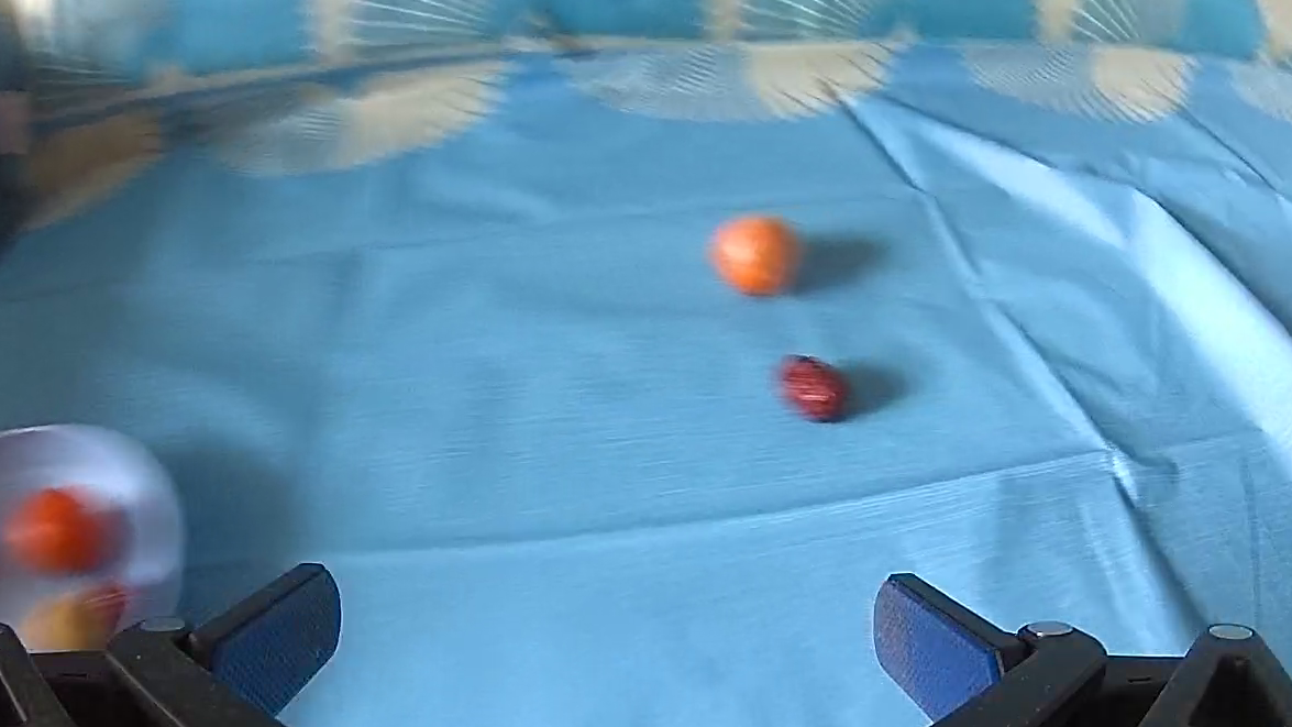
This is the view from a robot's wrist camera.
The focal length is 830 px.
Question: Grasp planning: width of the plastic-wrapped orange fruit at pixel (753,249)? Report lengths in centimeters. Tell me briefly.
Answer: The plastic-wrapped orange fruit at pixel (753,249) measures 4.1 cm across.

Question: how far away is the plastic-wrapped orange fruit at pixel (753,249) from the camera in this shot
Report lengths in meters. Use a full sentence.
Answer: The plastic-wrapped orange fruit at pixel (753,249) has a depth from the camera of 0.363 m.

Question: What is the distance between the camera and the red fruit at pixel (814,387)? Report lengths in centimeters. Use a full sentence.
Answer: The red fruit at pixel (814,387) lies at roughly 30.9 cm from the camera.

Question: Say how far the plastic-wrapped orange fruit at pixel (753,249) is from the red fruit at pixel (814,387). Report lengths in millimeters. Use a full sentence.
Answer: Measured point to point, the plastic-wrapped orange fruit at pixel (753,249) and the red fruit at pixel (814,387) are 83 mm apart.

